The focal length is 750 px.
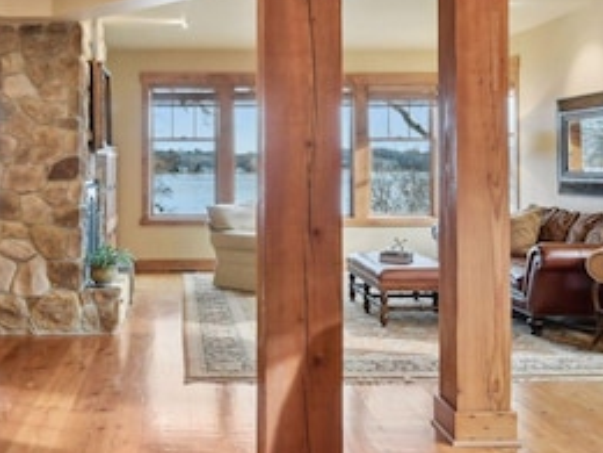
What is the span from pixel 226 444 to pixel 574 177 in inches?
193

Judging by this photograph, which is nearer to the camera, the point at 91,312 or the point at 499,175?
the point at 499,175

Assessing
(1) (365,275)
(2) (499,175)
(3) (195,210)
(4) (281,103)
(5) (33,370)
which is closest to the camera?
(4) (281,103)

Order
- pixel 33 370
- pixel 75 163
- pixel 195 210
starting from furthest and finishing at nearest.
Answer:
pixel 195 210, pixel 75 163, pixel 33 370

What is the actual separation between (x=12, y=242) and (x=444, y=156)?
3185 millimetres

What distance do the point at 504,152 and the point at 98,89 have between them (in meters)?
3.67

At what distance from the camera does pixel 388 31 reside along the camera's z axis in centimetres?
767

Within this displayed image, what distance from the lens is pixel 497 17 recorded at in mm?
3340

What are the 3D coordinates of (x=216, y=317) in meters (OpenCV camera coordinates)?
(-0.69, 0.70, 5.99)

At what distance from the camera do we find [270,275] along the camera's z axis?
2322 mm

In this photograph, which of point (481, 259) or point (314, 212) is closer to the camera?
point (314, 212)

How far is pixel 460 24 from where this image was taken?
330cm

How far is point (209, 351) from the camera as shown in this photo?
16.1 feet

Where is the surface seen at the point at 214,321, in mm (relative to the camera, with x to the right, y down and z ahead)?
(-689, 720, 5824)

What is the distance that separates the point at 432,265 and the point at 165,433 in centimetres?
319

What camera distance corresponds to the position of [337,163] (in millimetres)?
2401

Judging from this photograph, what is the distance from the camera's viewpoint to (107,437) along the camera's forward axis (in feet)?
11.0

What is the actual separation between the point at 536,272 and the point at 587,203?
1.75 m

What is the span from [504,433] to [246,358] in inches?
68.2

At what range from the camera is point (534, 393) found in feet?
14.3

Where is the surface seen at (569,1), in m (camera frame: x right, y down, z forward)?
(2.24, -1.93, 6.63)

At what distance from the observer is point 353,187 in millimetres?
8879

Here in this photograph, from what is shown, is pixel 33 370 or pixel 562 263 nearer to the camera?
pixel 33 370
